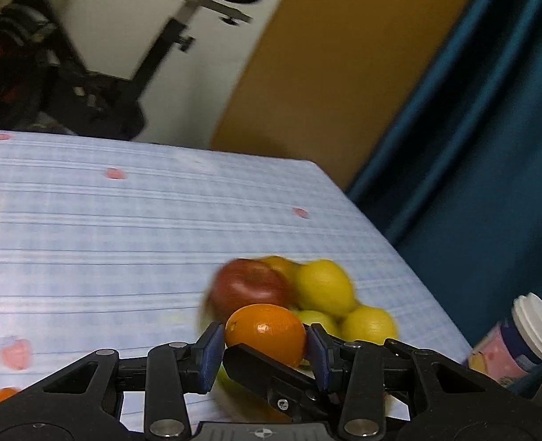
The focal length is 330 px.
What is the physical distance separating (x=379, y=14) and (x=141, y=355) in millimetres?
652

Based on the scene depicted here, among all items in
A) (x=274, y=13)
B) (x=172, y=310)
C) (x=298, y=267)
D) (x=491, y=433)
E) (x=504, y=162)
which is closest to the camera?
(x=491, y=433)

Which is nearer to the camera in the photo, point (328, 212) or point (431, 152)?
point (328, 212)

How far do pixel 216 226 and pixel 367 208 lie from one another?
1.590 feet

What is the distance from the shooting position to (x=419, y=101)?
61.1 cm

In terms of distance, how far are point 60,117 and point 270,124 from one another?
78.2 cm

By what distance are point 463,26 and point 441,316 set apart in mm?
569

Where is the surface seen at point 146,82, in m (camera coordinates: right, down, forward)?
(-0.370, -0.424, 0.892)

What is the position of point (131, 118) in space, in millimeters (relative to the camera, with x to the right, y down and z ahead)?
(-447, -339, 973)

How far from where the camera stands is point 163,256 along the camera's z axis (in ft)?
0.969

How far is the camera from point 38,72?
2.645 ft

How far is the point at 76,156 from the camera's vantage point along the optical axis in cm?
35.2

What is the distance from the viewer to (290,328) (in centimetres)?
14.7

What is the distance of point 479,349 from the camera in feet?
1.106

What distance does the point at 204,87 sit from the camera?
1199 millimetres

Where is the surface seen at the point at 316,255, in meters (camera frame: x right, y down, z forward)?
(0.057, 0.043, 0.410)

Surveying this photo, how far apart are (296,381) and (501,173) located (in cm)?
51.6

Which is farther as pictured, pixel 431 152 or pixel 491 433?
pixel 431 152

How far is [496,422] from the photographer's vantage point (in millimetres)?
47

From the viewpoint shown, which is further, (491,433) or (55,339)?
(55,339)

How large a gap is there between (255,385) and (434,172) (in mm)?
608

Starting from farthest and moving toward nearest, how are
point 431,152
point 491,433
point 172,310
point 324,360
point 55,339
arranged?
point 431,152 → point 172,310 → point 55,339 → point 324,360 → point 491,433

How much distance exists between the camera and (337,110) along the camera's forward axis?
2.095 feet
